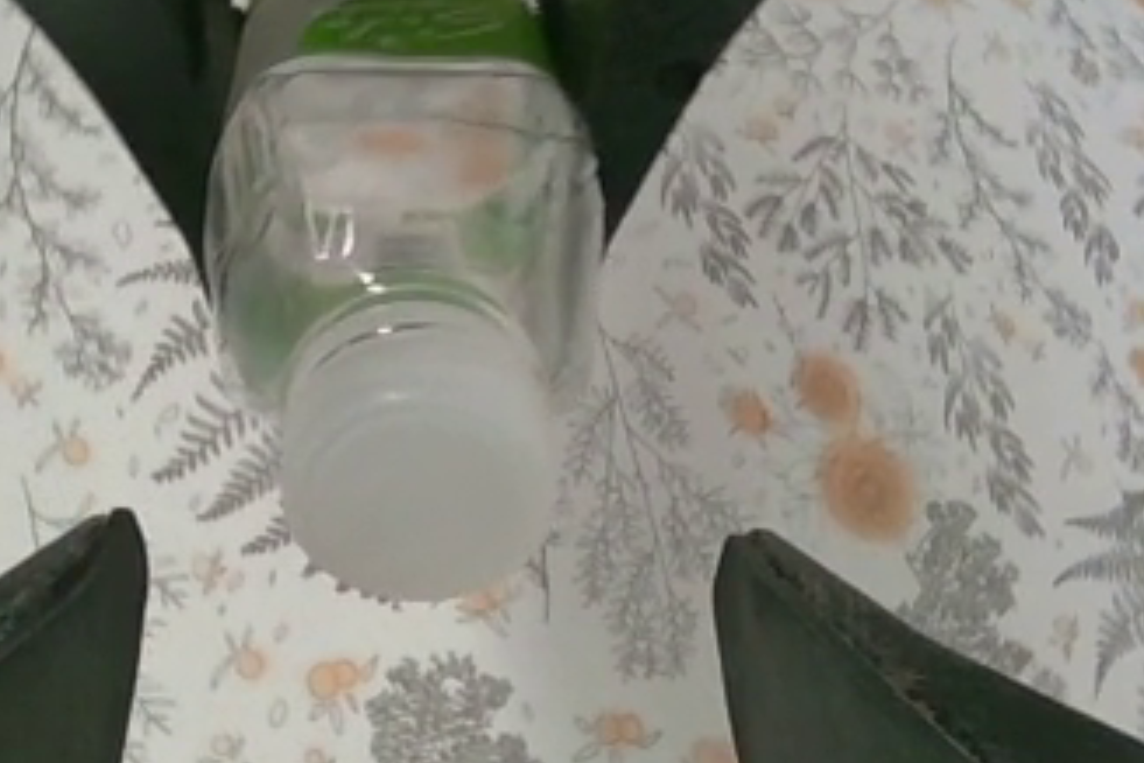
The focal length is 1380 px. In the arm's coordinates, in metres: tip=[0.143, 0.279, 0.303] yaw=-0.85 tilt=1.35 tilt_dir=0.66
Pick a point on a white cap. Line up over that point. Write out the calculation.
White cap: at (421, 484)
Spot straight below the gripper: (401, 589)
Gap right in the image: about 0.000 m
Gap up in the image: about 0.009 m
Image right, in the arm's axes = (cos(yaw), sin(yaw)) = (cos(-0.85), sin(-0.85)) = (0.660, -0.751)
Image up, in the arm's axes = (-sin(yaw), cos(yaw)) = (0.751, 0.660)
Move = gap right * image right + gap up * image up = 0.000 * (0.660, -0.751) + 0.009 * (0.751, 0.660) = (0.007, 0.006) m
New position = tip + move = (0.143, 0.279) + (0.007, 0.006) = (0.150, 0.285) m
Length of the move = sqrt(0.007^2 + 0.006^2) = 0.009 m
Lined up to begin with (within 0.02 m)? 0.009 < 0.02, so yes
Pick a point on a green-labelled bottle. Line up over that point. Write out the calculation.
Green-labelled bottle: at (390, 211)
Spot straight below the gripper: (401, 589)
Gap right in the image: about -0.004 m
Gap up in the image: about 0.049 m
Image right, in the arm's axes = (cos(yaw), sin(yaw)) = (cos(-0.85), sin(-0.85)) = (0.660, -0.751)
Image up, in the arm's axes = (-sin(yaw), cos(yaw)) = (0.751, 0.660)
Move = gap right * image right + gap up * image up = -0.004 * (0.660, -0.751) + 0.049 * (0.751, 0.660) = (0.034, 0.035) m
New position = tip + move = (0.143, 0.279) + (0.034, 0.035) = (0.177, 0.314) m
Length of the move = sqrt(0.034^2 + 0.035^2) = 0.049 m
Lined up to begin with (within 0.02 m)? 0.049 >= 0.02, so no
